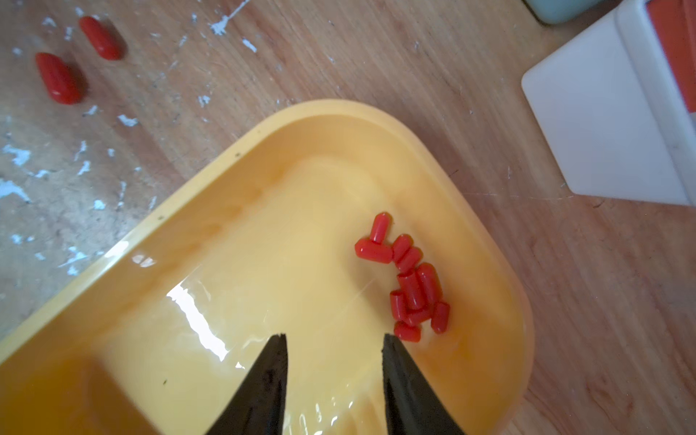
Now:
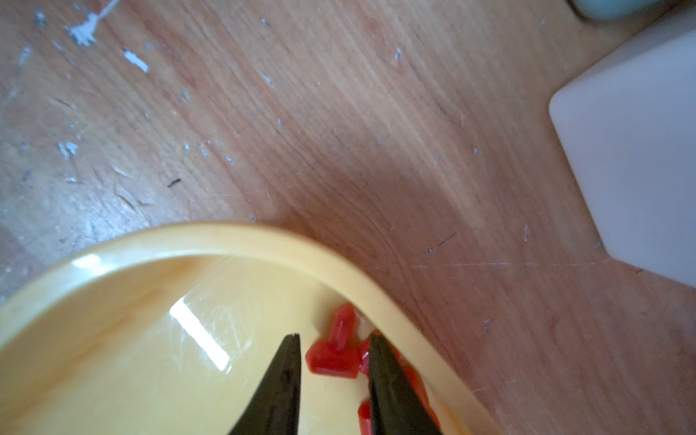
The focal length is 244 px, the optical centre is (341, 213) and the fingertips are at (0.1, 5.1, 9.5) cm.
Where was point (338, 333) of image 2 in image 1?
[378, 231]
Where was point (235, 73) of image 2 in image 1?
[311, 54]
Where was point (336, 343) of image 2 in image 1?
[378, 237]
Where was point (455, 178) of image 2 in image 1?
[456, 130]
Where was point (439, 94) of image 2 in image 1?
[445, 72]
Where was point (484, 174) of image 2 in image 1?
[477, 128]
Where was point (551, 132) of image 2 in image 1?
[524, 100]
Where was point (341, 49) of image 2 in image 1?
[379, 41]
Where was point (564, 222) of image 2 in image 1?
[537, 166]
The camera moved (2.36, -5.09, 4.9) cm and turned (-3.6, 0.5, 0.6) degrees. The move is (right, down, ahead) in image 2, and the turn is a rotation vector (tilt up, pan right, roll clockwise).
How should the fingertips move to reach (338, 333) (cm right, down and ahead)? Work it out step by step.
In image 1: (378, 231)
Lens distortion: small
Corrected for the turn = (378, 231) rotated by (3.6, -0.5, -0.6) degrees = (376, 215)
Disparity in y = 215 - 333 = -118 px
Pixels from centre = 215 - 213 = 2 px
Depth = (focal length · move down - pixels from centre · move ahead) / disparity = (244 · (-5.09) - 2 · 4.9) / (-118) = (-1241.96 - 9.8) / (-118) = -1251.76 / (-118) = 10.6 cm
Right of the camera ≈ -0.1 cm
Down from the camera ≈ 4.9 cm
Offset = (right, down, depth) - fingertips = (-0.1, 4.9, 10.6) - (0.1, 5.1, 9.5) = (-0.2, -0.2, 1.1) cm
Would closing now pinch that exact spot? maybe
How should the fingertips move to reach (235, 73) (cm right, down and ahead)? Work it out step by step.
In image 1: (311, 54)
Lens distortion: small
Corrected for the turn = (311, 54) rotated by (3.6, -0.5, -0.6) degrees = (306, 31)
Disparity in x = 306 - 235 = 71 px
Pixels from centre = 306 - 341 = -35 px
Depth = (focal length · move right - pixels from centre · move ahead) / disparity = (244 · 2.36 - (-35) · 4.9) / 71 = (575.84 - (-171.5)) / 71 = 747.34 / 71 = 10.5 cm
Right of the camera ≈ -4.5 cm
Down from the camera ≈ -5.6 cm
Offset = (right, down, depth) - fingertips = (-4.5, -5.6, 10.5) - (0.1, 5.1, 9.5) = (-4.6, -10.7, 1.0) cm
Would closing now pinch that exact spot? no
